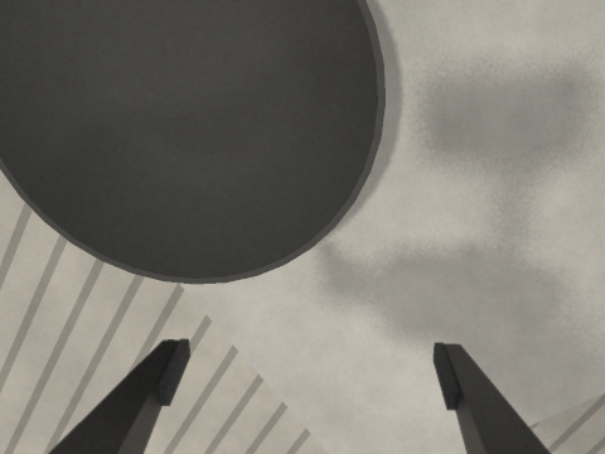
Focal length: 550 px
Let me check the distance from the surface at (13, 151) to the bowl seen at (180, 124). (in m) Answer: about 0.071 m
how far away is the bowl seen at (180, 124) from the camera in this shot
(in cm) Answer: about 26.4 cm
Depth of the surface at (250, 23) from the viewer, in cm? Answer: about 24.3 cm
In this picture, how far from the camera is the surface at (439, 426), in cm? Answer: about 32.9 cm
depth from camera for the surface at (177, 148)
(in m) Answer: about 0.269 m
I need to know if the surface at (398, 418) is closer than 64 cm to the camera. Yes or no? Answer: yes
